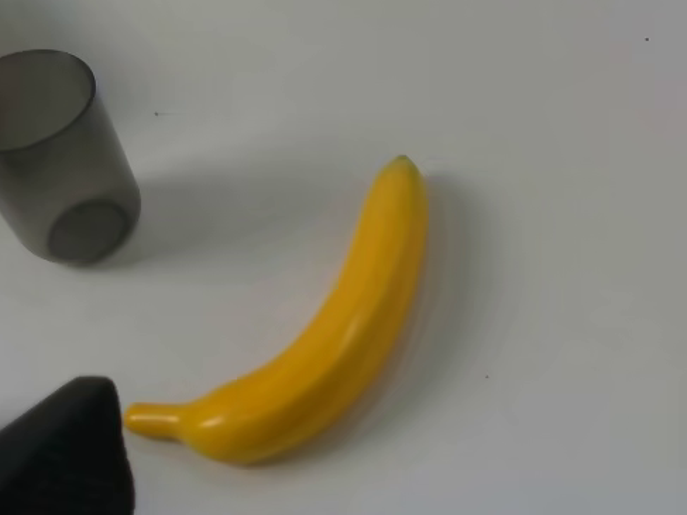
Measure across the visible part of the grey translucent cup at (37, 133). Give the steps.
Physical size ≈ 11.4 cm
Opposite edges: (6, 56), (90, 264)
Size in pixels = √((90 − 6)² + (264 − 56)²) = 224 px
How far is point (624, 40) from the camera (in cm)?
56.6
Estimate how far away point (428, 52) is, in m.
0.563
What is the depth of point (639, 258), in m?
0.450
